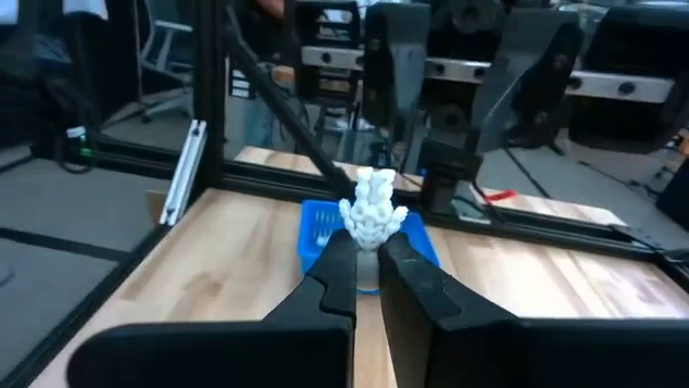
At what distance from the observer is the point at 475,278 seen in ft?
1.51

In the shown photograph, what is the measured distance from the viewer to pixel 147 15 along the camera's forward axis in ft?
9.51

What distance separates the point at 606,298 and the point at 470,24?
1.541 ft

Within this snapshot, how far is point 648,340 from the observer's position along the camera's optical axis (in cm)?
3.6

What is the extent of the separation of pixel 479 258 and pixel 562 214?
265mm

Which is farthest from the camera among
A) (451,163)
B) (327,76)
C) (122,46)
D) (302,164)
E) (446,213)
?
(122,46)

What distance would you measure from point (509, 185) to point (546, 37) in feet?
10.00

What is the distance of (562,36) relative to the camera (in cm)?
13.8

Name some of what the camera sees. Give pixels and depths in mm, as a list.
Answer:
- white trinket [372,211]: 101 mm

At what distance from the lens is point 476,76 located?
0.559ft

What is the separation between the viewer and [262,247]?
447 mm

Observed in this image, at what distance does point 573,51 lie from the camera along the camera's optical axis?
0.14 meters

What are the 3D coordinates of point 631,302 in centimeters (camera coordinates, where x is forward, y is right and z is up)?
(46.7, 38.0, -14.4)

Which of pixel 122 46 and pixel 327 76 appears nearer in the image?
pixel 327 76

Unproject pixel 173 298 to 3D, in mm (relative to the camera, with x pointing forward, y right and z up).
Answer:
(353, -171, -104)

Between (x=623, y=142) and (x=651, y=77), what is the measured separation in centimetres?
3.1

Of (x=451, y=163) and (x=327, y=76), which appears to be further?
(x=451, y=163)

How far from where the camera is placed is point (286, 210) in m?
0.54
